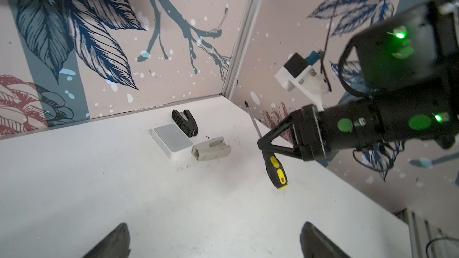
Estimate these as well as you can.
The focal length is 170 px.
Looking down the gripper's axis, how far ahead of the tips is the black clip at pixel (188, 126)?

38.2 cm

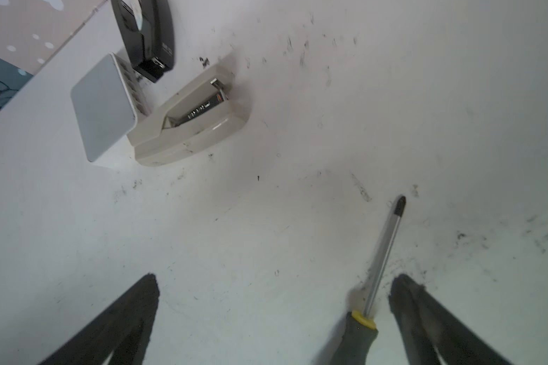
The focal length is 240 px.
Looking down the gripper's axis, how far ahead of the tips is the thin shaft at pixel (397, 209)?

6.4 cm

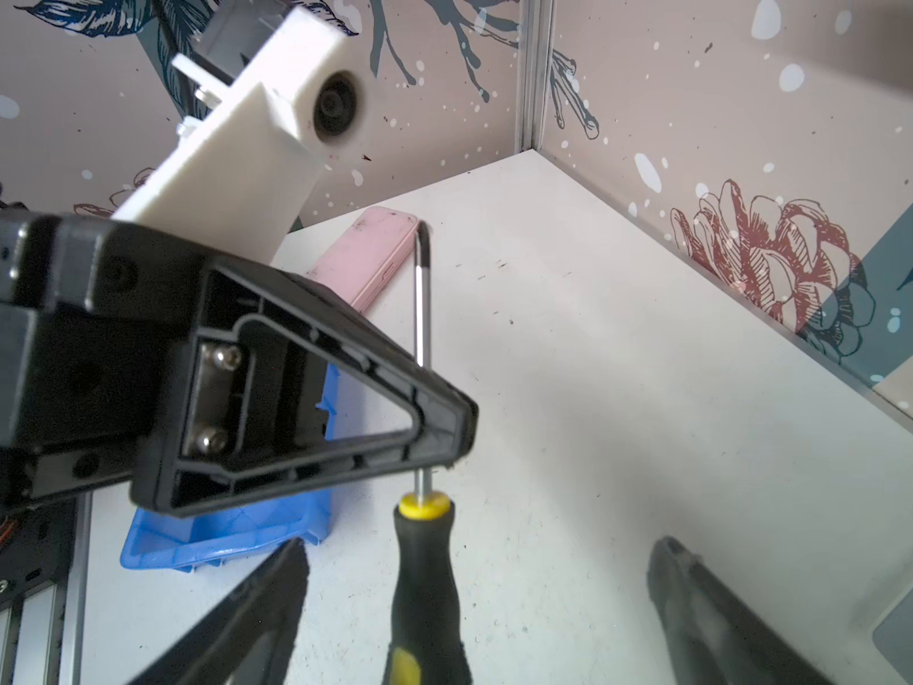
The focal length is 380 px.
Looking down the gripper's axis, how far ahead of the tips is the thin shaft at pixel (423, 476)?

1.8 cm

